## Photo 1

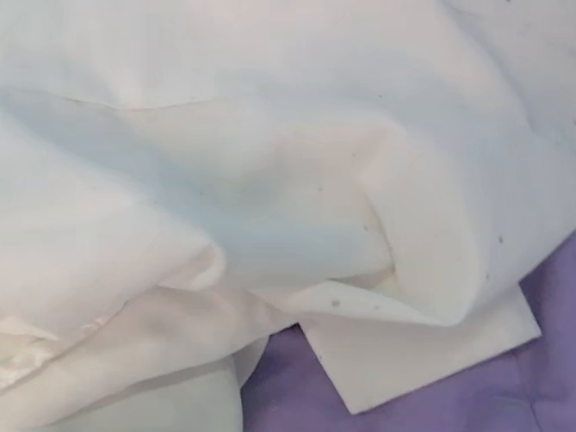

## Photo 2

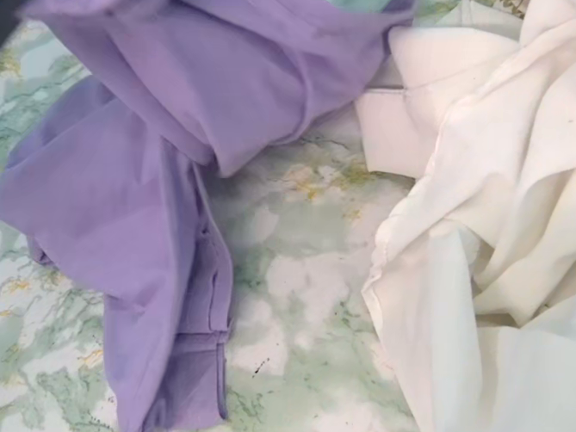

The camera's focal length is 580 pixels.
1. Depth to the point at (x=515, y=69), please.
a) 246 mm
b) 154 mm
a
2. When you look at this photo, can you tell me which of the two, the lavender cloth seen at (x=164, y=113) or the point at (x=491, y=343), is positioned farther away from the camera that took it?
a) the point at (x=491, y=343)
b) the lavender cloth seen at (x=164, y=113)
b
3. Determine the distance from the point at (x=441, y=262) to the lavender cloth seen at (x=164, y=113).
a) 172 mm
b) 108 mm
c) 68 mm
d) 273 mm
a
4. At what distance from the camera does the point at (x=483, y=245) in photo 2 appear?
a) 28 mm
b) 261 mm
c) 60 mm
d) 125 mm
b
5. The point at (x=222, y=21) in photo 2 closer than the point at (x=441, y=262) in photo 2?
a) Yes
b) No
b
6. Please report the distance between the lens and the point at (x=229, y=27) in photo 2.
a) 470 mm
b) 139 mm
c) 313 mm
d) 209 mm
c
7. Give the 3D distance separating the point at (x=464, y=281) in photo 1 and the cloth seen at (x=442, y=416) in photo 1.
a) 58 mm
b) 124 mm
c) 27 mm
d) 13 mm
a
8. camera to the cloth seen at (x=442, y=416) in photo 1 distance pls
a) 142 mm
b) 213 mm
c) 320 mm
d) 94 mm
b
